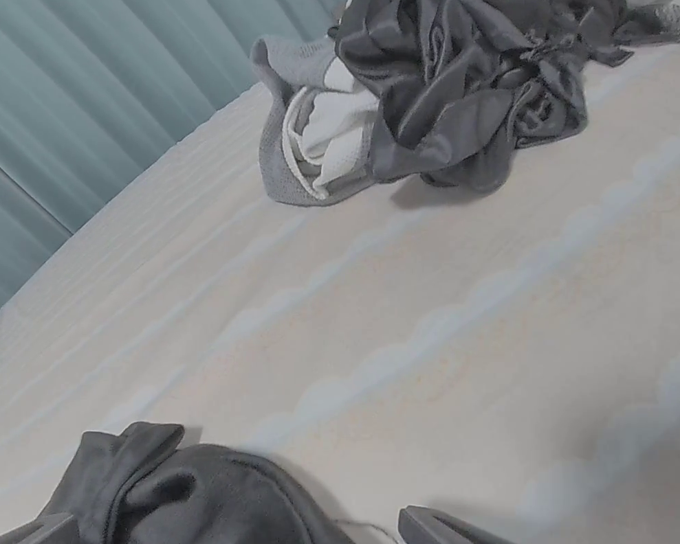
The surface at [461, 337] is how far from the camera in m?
0.146 metres

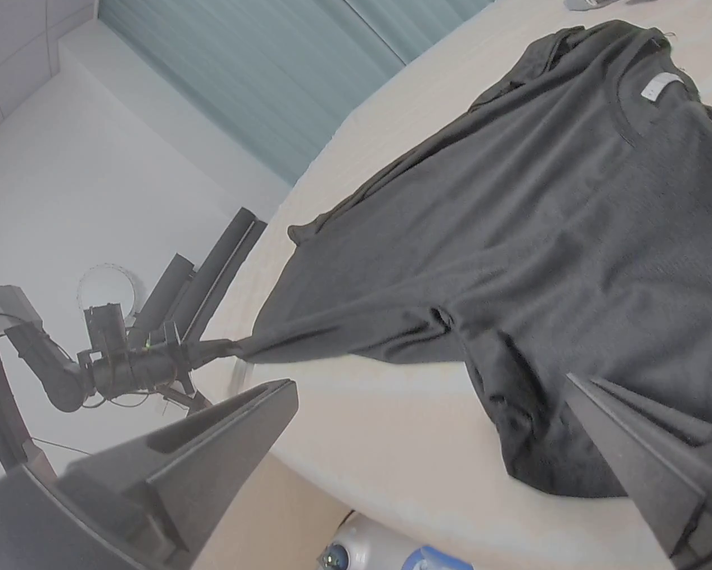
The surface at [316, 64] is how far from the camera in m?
1.576 metres

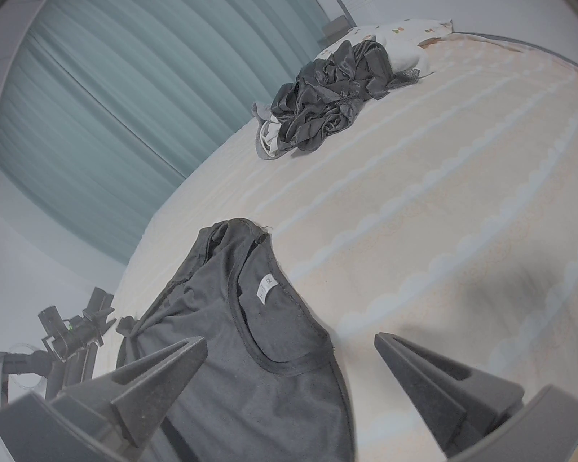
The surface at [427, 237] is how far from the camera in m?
0.135 metres

